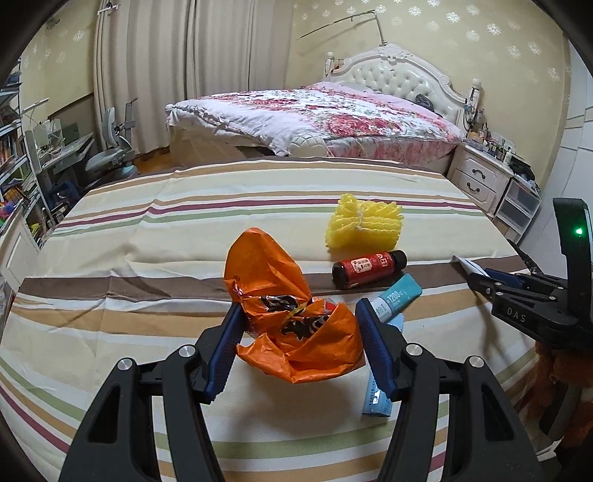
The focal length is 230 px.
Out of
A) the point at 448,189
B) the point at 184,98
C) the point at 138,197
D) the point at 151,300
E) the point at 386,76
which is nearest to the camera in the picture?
the point at 151,300

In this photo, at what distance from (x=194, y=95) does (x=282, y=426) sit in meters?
2.874

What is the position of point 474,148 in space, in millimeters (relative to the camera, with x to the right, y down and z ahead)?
(1414, -819, 1297)

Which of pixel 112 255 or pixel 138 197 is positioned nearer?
pixel 112 255

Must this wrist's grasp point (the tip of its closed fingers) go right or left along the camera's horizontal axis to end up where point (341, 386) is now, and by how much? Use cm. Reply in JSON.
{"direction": "right", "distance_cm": 2.8}

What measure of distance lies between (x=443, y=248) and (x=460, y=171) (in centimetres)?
175.6

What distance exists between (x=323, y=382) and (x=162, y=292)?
5.91 inches

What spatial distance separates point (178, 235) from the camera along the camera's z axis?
0.226 metres

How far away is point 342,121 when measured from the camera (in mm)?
677

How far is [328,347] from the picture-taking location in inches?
3.65

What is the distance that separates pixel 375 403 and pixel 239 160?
397mm

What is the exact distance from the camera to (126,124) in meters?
1.349

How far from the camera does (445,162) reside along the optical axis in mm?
1399

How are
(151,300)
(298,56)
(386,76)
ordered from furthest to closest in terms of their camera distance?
1. (298,56)
2. (386,76)
3. (151,300)

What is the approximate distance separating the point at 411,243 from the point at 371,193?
0.350 ft

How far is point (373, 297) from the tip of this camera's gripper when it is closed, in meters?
0.083

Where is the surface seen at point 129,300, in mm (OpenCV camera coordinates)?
(-153, 46, 159)

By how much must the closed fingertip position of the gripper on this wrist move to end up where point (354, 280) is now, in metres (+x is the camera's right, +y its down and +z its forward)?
(0.044, -0.010, 0.047)

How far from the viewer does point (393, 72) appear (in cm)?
167.8

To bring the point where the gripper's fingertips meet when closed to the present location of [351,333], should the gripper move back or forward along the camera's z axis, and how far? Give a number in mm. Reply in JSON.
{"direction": "back", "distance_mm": 35}

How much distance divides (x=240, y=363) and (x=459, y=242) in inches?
11.29

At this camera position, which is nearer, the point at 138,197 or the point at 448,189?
the point at 138,197

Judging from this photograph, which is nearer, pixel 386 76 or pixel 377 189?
pixel 377 189

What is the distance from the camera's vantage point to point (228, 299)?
0.571ft

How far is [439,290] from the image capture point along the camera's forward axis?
0.626 ft

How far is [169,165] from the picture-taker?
1905 millimetres

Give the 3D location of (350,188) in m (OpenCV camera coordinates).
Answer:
(0.074, -0.089, 0.320)
